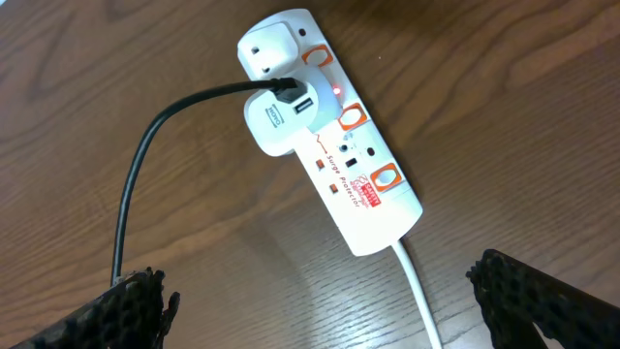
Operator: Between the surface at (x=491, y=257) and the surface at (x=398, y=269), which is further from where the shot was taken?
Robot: The surface at (x=398, y=269).
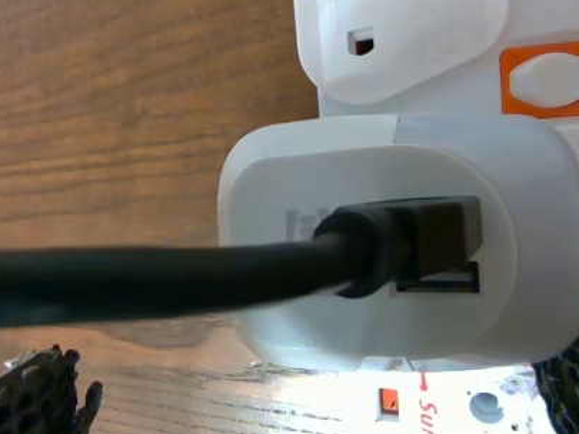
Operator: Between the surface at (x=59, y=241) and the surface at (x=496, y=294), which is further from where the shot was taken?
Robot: The surface at (x=59, y=241).
